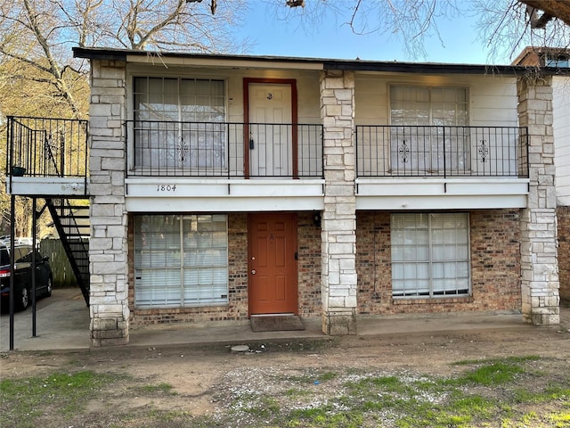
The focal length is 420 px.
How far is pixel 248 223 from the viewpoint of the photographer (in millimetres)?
9055

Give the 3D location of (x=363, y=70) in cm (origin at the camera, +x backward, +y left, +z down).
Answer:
(-786, -147, -267)

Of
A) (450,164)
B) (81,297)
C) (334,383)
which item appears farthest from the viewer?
(81,297)

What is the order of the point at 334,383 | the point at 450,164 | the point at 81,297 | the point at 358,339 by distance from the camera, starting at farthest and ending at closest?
the point at 81,297
the point at 450,164
the point at 358,339
the point at 334,383

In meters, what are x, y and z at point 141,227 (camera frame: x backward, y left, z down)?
(-8.72, 2.99, 0.29)

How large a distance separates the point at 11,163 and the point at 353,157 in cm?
581

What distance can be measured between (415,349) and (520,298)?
4071mm

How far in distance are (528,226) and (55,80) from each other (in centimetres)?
1413

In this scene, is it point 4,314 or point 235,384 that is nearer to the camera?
point 235,384

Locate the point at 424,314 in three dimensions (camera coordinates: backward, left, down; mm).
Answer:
(-9344, -3100, 2229)

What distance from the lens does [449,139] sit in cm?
944

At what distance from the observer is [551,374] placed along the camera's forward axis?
5.71 m

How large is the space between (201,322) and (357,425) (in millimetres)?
5077

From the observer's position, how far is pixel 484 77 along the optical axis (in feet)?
29.5

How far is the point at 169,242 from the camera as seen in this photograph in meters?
8.82

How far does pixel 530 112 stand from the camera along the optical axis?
852 centimetres

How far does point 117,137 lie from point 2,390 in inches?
164

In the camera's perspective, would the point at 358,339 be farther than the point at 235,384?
Yes

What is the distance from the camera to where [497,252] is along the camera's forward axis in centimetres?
957

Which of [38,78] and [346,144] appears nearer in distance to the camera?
[346,144]

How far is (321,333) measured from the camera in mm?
7879

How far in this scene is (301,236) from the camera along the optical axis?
909cm

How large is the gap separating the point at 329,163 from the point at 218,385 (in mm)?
4321
